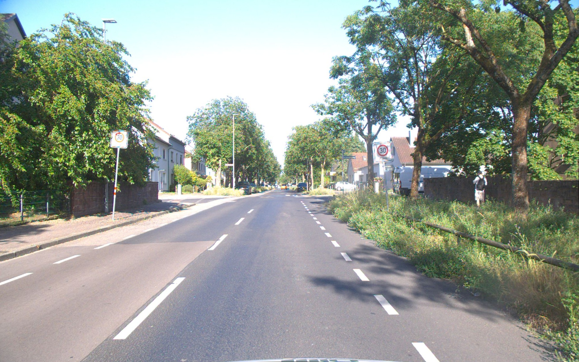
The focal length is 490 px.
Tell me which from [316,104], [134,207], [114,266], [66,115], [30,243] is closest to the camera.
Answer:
[114,266]

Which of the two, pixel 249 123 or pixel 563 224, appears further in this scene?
pixel 249 123

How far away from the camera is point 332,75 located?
21.9m

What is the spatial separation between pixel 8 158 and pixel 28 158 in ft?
7.21

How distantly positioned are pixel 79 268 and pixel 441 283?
6.45 meters

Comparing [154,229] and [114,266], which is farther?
[154,229]

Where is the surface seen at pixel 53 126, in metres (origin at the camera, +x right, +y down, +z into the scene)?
(-9.91, -2.01, 20.06)

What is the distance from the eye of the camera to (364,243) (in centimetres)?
1220

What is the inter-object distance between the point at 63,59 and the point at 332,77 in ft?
36.1

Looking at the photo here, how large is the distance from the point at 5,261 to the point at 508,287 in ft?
31.6

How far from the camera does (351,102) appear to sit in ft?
93.8

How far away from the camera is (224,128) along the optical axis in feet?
191

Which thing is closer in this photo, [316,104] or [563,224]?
[563,224]

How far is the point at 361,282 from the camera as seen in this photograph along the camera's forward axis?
7.51 m

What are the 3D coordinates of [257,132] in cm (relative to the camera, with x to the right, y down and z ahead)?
(-492, -590, 6611)

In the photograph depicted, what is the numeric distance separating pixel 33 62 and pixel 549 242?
16316 millimetres

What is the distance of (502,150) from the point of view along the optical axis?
1049 inches

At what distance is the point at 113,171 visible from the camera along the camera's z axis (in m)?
21.8

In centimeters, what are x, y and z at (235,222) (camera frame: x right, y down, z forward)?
(-215, 154, 1775)

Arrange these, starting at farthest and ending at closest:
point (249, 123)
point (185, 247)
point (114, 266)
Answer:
1. point (249, 123)
2. point (185, 247)
3. point (114, 266)

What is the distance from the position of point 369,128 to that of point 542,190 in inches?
491

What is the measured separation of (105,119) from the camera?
19.2 m

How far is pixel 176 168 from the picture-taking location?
65466 millimetres
